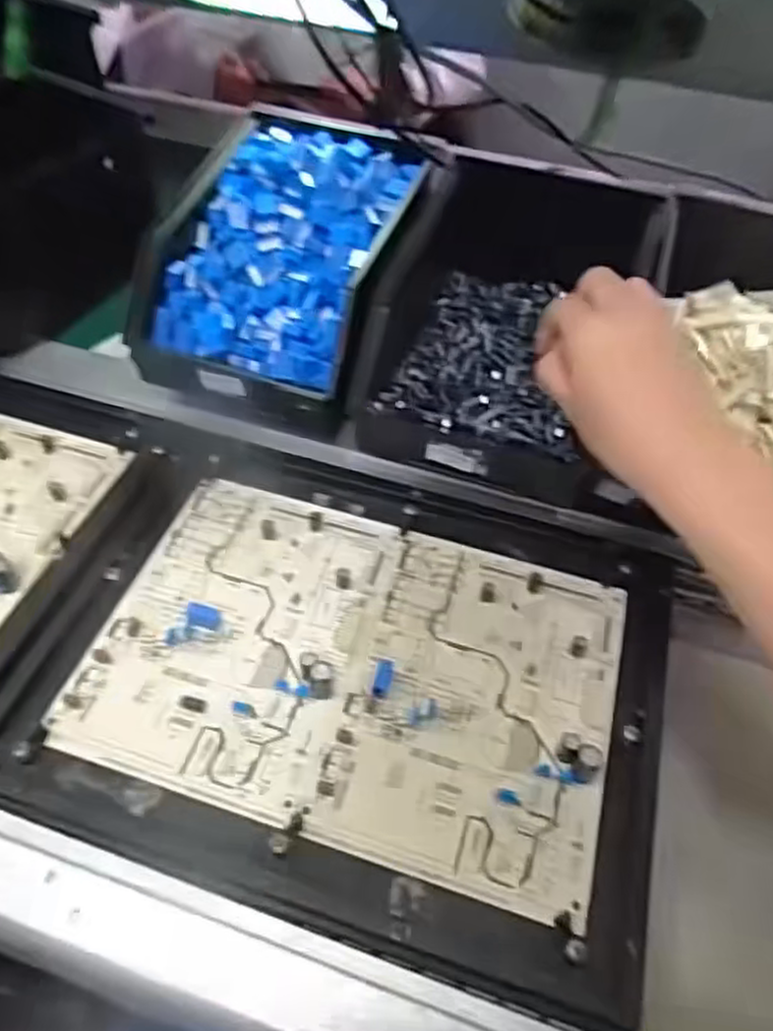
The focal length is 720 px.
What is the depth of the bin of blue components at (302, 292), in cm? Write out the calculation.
Endpoints: (374, 129), (239, 414)
Real size: about 22.4 cm
Apparent size = sqrt((374 - 239)^2 + (414 - 129)^2) = 315 px
Distance from the camera = focal length * real size / apparent size = 720 * 22.4 / 315 = 51.2 cm
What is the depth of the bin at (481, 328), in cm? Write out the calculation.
Endpoints: (546, 169), (483, 482)
Real size: about 22.5 cm
Apparent size = sqrt((546 - 483)^2 + (482 - 169)^2) = 319 px
Distance from the camera = focal length * real size / apparent size = 720 * 22.5 / 319 = 50.8 cm
